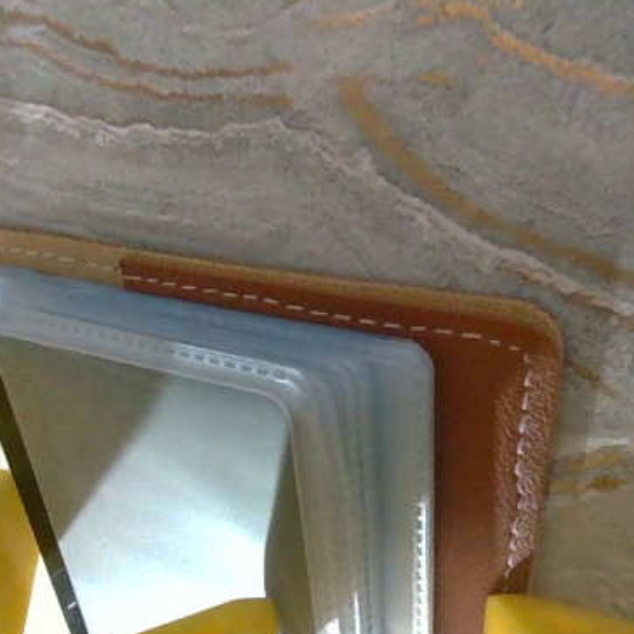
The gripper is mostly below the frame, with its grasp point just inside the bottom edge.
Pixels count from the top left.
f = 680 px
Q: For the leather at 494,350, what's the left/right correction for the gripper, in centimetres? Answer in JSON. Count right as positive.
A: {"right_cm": 1.2}
